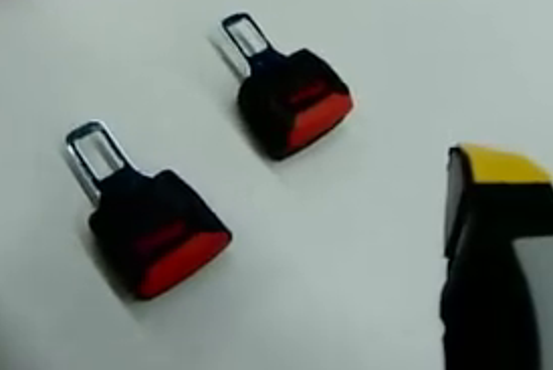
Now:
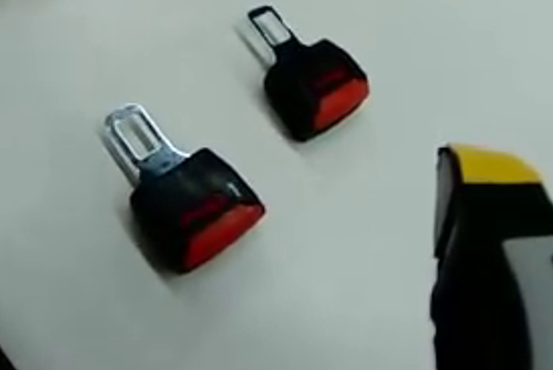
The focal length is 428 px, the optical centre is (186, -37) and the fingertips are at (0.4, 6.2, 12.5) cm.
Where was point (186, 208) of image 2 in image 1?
[145, 233]
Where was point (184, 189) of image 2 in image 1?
[145, 213]
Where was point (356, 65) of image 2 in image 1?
[337, 78]
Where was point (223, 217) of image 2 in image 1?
[184, 244]
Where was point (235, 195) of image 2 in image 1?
[198, 221]
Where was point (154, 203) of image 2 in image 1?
[114, 227]
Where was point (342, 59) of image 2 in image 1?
[321, 71]
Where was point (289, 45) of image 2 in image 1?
[265, 56]
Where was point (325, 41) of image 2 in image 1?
[305, 51]
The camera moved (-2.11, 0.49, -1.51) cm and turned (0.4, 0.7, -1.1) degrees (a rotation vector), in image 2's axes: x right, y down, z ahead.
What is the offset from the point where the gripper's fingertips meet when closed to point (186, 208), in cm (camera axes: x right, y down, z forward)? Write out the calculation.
Same point in image 1: (145, 233)
Lens distortion: too large to triangulate
Depth by eye ≈ 16.4 cm
Right of the camera ≈ 0.0 cm
Down from the camera ≈ 10.6 cm
Offset = (right, down, depth) − fingertips = (0.0, 10.6, 16.4) − (0.4, 6.2, 12.5) = (-0.4, 4.4, 3.9) cm
Would closing now pinch that exact spot? no
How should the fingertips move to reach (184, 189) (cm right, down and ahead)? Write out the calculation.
Same point in image 1: (145, 213)
Lens distortion: too large to triangulate
Depth by eye ≈ 17.2 cm
Right of the camera ≈ -0.1 cm
Down from the camera ≈ 10.0 cm
Offset = (right, down, depth) − fingertips = (-0.1, 10.0, 17.2) − (0.4, 6.2, 12.5) = (-0.5, 3.8, 4.7) cm
Would closing now pinch that exact spot? no
